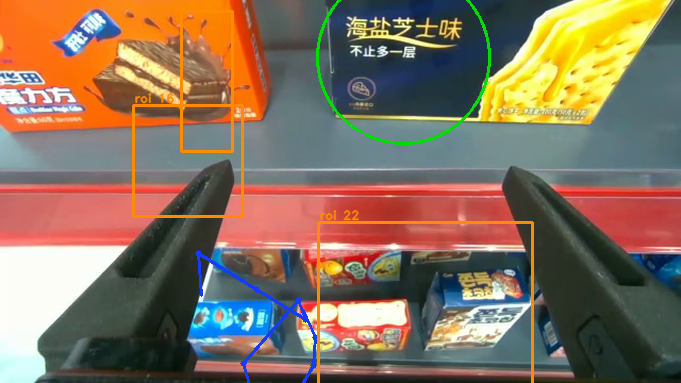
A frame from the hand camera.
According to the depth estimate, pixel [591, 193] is 7.5 inches from the camera.
